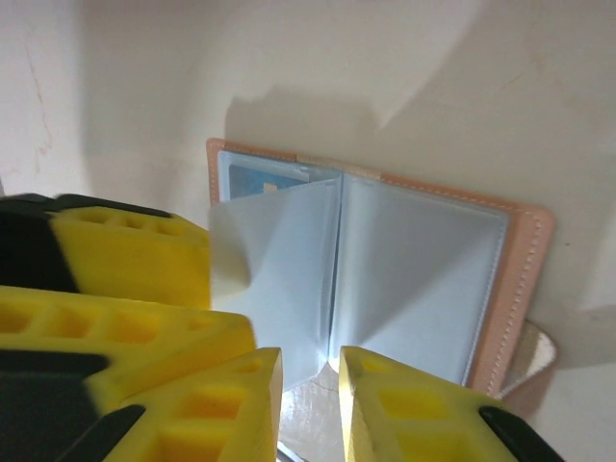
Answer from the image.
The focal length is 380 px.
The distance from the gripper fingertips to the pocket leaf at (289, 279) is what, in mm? About 57 mm.
